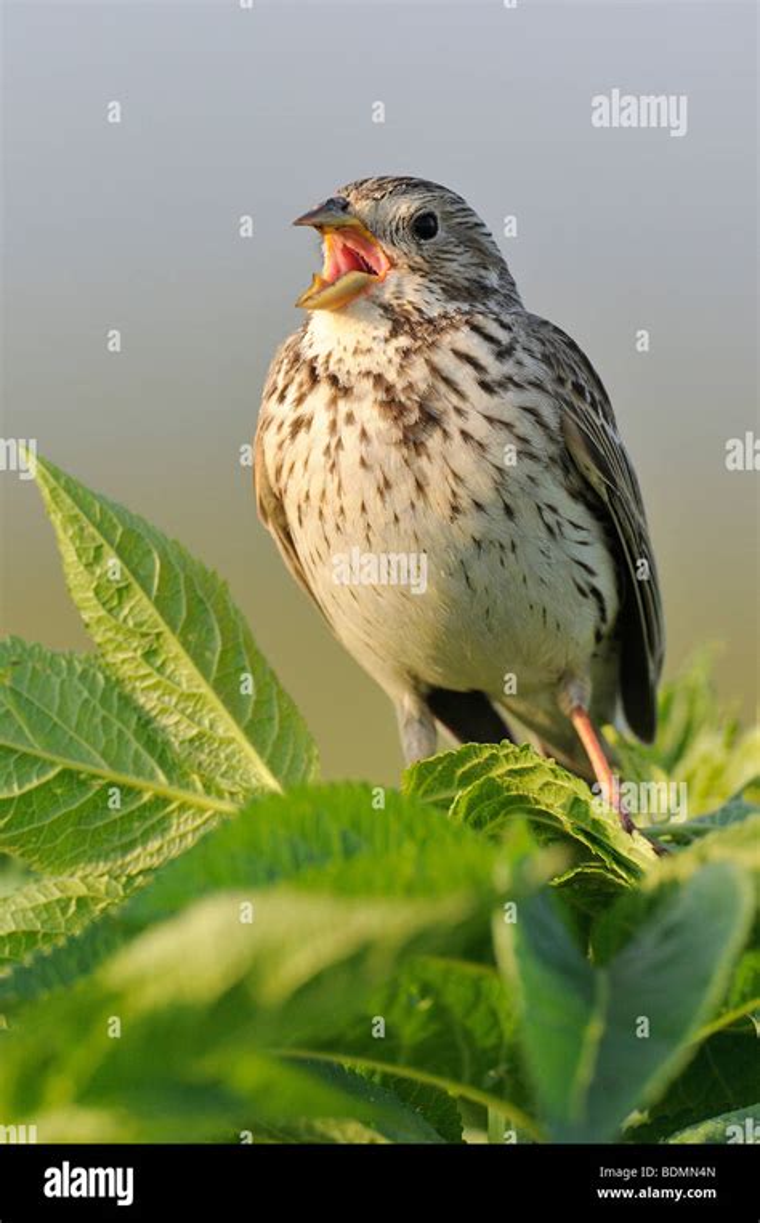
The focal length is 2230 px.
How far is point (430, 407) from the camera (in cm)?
41.4
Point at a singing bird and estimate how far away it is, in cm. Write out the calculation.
Location: (457, 489)
Endpoints: (342, 191), (626, 826)
Size in pixels = √((626 − 342)² + (826 − 191)²) = 696 px
Real size ≈ 13.5 cm
Distance = focal length × real size / size in pixels = 2230 × 13.5 / 696 = 43.3 cm
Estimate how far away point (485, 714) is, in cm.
48.0
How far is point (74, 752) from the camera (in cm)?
24.5
